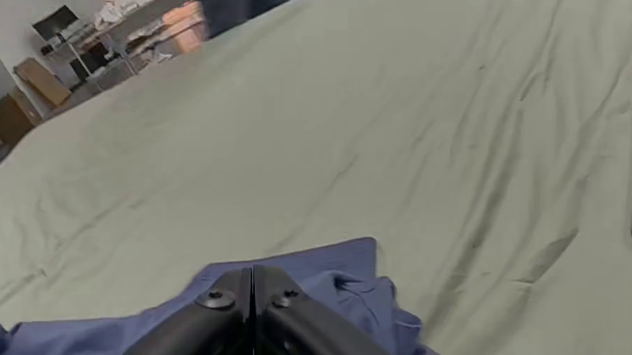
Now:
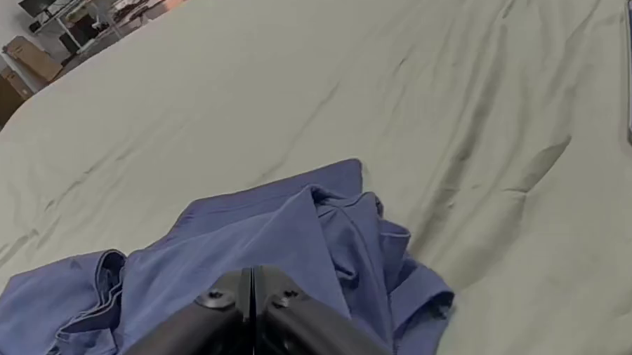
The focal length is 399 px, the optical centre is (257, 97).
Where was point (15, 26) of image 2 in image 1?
[27, 47]
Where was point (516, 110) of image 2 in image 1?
[528, 199]
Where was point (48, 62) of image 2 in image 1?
[57, 86]
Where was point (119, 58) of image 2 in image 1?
[132, 99]
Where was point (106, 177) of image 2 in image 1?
[117, 226]
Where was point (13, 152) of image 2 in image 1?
[20, 181]
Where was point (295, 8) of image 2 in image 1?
[313, 68]
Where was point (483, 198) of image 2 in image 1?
[491, 287]
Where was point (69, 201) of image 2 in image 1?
[78, 244]
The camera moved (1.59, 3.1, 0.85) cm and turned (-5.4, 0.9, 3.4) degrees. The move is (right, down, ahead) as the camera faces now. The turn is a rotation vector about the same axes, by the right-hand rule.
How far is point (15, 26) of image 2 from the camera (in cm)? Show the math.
Same point in image 1: (27, 47)
Lens distortion: too large to triangulate
Depth: about 556.0 cm
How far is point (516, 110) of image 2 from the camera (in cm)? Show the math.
Same point in image 1: (528, 199)
Lens distortion: too large to triangulate
Depth: about 24.6 cm
